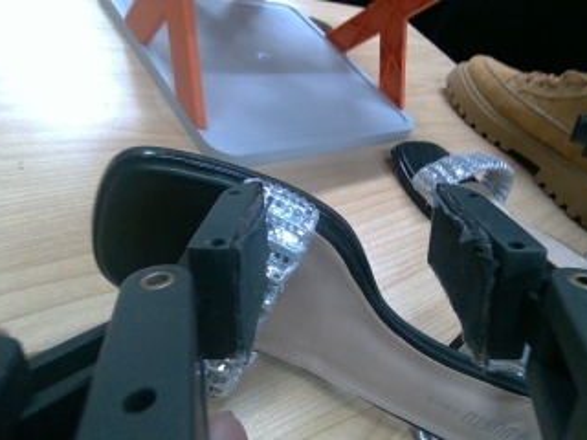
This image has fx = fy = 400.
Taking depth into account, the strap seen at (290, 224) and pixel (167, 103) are 221 mm apart.
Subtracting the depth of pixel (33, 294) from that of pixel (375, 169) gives 163 mm.
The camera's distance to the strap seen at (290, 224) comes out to 138 mm.
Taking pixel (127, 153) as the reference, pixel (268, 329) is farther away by 49 mm.
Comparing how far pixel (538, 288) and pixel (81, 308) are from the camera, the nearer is pixel (538, 288).
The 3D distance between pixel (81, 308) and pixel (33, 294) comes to 22 mm.
